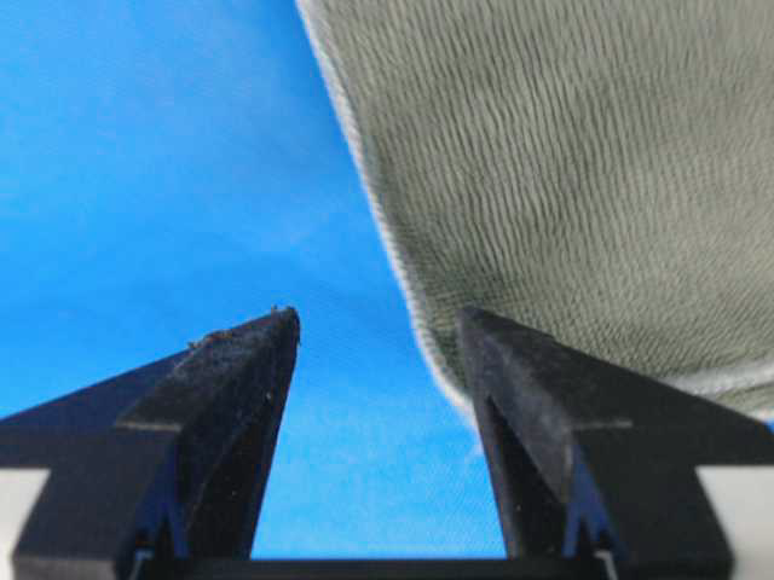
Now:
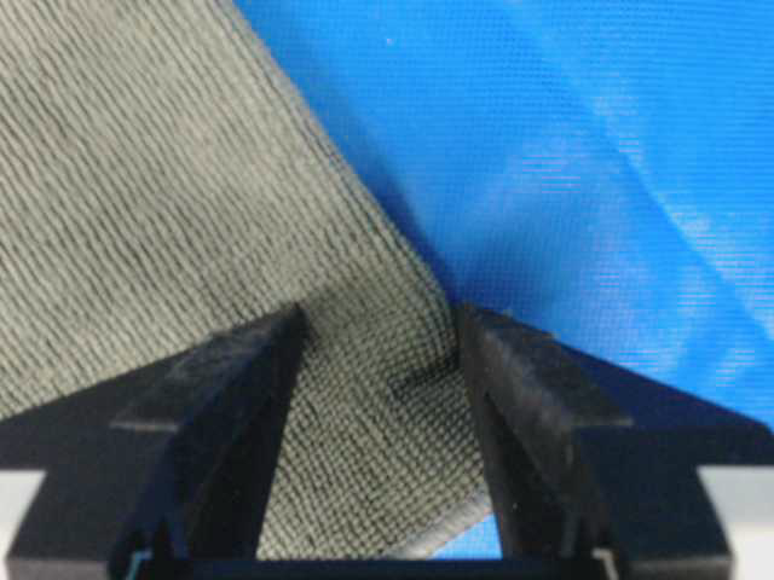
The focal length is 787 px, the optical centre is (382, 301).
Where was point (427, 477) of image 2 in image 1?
out of view
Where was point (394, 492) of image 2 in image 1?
out of view
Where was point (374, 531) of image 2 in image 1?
out of view
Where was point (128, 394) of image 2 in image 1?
on the gripper
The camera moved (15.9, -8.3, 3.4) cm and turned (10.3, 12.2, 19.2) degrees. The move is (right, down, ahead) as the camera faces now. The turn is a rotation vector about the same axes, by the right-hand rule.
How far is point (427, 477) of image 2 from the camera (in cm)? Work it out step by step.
In image 1: out of view, so can't triangulate
Depth by eye ≈ 16.9 cm
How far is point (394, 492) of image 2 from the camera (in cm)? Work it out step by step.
In image 1: out of view, so can't triangulate
Depth by eye ≈ 17.0 cm
